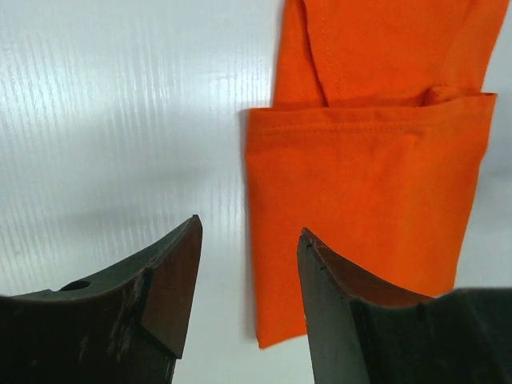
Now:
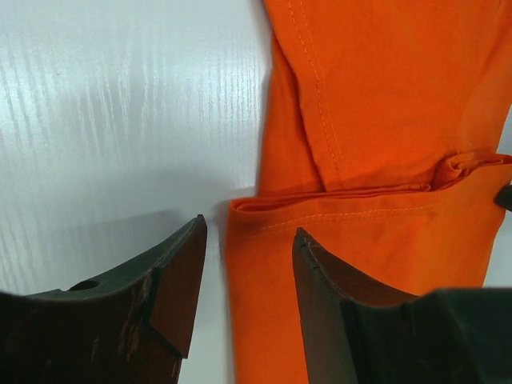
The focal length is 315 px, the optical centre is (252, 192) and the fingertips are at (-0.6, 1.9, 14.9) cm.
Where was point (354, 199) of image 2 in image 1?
[352, 109]
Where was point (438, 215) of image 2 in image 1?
[426, 135]
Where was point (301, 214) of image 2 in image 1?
[308, 120]
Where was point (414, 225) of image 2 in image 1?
[405, 142]
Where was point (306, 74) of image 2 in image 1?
[313, 3]
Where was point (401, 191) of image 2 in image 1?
[392, 107]
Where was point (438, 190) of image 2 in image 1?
[424, 106]
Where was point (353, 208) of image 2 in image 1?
[351, 118]
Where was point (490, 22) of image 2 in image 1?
out of view
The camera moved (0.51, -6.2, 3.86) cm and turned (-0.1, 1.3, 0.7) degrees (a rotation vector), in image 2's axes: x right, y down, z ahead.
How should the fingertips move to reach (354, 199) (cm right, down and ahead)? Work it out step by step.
In image 1: (352, 109)
Lens distortion: small
Corrected for the turn = (352, 109) rotated by (0.1, -1.3, -0.7) degrees = (343, 108)
Parallax in y = 108 - 199 = -91 px
Pixels from centre = 108 - 192 = -84 px
Depth = (focal length × move down - pixels from centre × move ahead) / parallax = (315 × (-6.2) - (-84) × 3.86) / (-91) = (-1953 - (-324.24)) / (-91) = -1628.76 / (-91) = 17.9 cm
Right of the camera = (x - centre x) × depth / focal length = (354 - 252) × 17.9 / 315 = 5.8 cm
Down from the camera = (y - centre y) × depth / focal length = (199 - 192) × 17.9 / 315 = 0.4 cm
From the fingertips = (right, down, depth) - fingertips = (5.8, 0.4, 17.9) - (-0.6, 1.9, 14.9) = (6.4, -1.5, 3.0) cm
Would closing now pinch that exact spot? no
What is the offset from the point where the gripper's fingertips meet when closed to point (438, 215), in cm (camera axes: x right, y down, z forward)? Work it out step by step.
In image 1: (426, 135)
Lens distortion: small
Corrected for the turn = (426, 135) rotated by (0.1, -1.3, -0.7) degrees = (416, 133)
Parallax in y = 133 - 215 = -82 px
Pixels from centre = 133 - 192 = -59 px
Depth = (focal length × move down - pixels from centre × move ahead) / parallax = (315 × (-6.2) - (-59) × 3.86) / (-82) = (-1953 - (-227.74)) / (-82) = -1725.26 / (-82) = 21.0 cm
Right of the camera ≈ 12.6 cm
Down from the camera ≈ 1.6 cm
From the fingertips = (right, down, depth) - fingertips = (12.6, 1.6, 21.0) - (-0.6, 1.9, 14.9) = (13.2, -0.3, 6.1) cm
Would closing now pinch that exact spot? no
